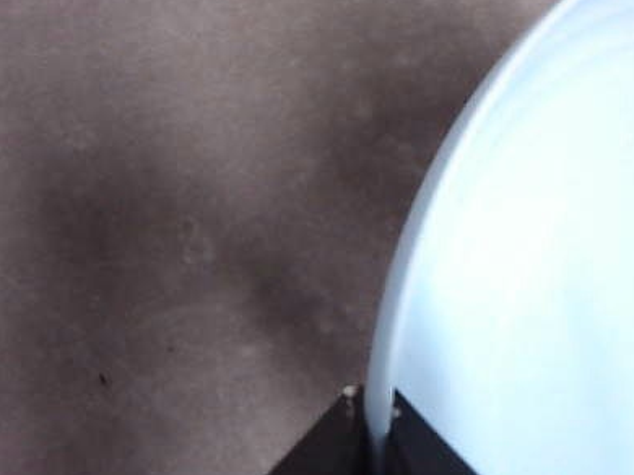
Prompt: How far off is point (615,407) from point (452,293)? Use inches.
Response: 2.2in

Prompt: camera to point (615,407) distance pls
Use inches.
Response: 6.7in

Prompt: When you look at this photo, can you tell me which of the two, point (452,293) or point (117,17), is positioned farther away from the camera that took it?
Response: point (117,17)

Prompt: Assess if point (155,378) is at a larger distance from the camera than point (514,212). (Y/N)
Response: Y

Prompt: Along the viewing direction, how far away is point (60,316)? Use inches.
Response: 12.3in

